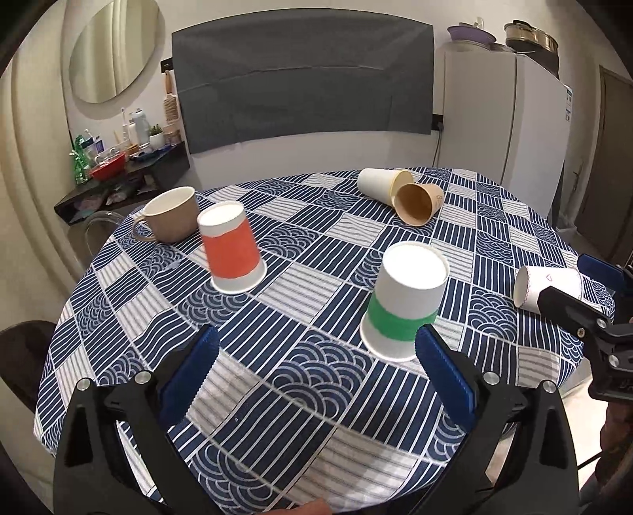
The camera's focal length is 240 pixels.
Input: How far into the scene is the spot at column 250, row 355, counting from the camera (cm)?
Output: 21.4 cm from the camera.
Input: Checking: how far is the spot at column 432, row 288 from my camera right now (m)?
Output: Roughly 0.153 m.
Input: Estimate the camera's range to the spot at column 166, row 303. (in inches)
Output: Maybe 10.4 in.
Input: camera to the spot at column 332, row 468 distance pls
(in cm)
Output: 13.2 cm or so.
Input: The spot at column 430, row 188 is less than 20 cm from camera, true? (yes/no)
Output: No
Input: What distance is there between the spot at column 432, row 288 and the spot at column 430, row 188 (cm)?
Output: Approximately 25.8 cm.
